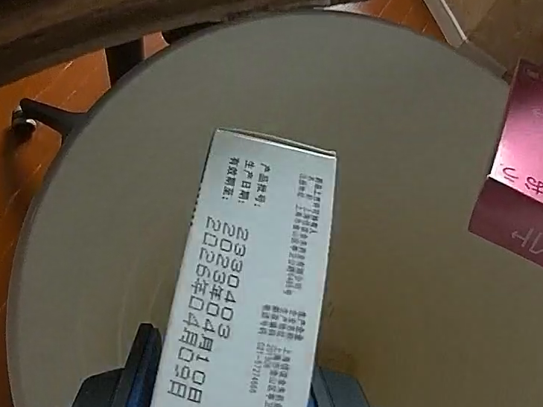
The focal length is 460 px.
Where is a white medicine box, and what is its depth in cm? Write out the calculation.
Location: (251, 310)
Edges: (173, 299), (319, 325)
Apparent size = sqrt((319 - 173)^2 + (325 - 299)^2) = 148 px
Actual size: about 3.0 cm
Depth = focal length * actual size / apparent size = 460 * 3.0 / 148 = 9.3 cm
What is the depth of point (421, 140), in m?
0.171
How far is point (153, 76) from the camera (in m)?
0.157
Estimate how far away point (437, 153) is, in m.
0.173
